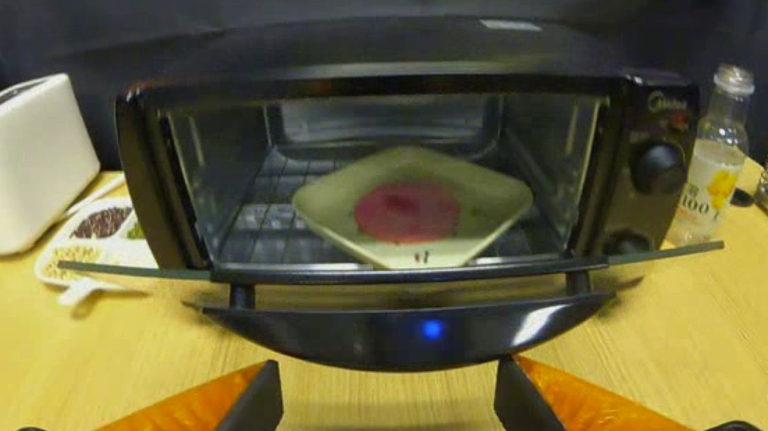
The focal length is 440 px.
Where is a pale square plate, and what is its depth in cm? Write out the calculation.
Pixel: (344, 206)
Opposite edges: (294, 207), (533, 207)
Size in the image = 533 − 294 = 239 px
True size ≈ 16.5 cm
Depth = focal length × true size / size in the image = 440 × 16.5 / 239 = 30.4 cm
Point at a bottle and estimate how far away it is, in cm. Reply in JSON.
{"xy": [717, 153], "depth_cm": 28.7}
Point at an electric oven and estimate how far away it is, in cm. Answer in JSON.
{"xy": [398, 174], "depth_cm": 34.1}
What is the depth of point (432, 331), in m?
0.135
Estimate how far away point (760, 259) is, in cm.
30.4
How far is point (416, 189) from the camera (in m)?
0.323
